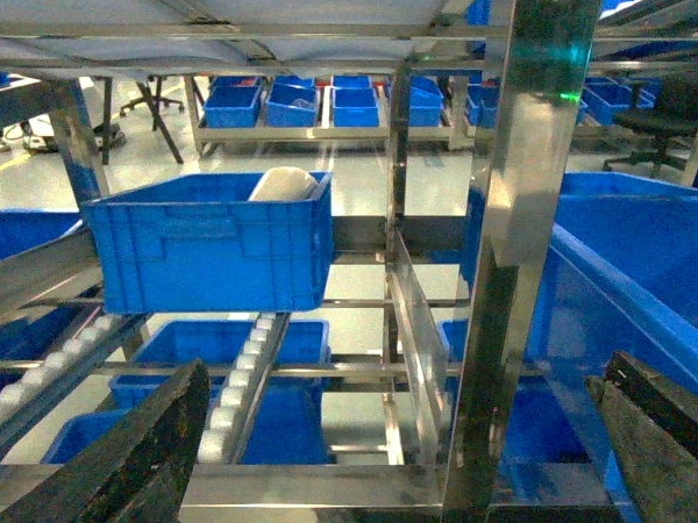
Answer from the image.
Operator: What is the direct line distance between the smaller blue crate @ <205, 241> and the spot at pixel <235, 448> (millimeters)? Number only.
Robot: 299
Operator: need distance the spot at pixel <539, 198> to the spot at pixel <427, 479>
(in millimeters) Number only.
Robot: 266
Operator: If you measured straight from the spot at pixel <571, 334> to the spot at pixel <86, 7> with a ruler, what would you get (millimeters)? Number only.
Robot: 484
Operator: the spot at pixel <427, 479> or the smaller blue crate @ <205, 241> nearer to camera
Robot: spot at pixel <427, 479>
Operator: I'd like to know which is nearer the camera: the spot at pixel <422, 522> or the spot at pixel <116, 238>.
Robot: spot at pixel <422, 522>
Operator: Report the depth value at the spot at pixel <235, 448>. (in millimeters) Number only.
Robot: 449
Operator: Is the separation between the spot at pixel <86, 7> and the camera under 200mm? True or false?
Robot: False
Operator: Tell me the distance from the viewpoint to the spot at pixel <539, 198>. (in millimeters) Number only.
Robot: 239
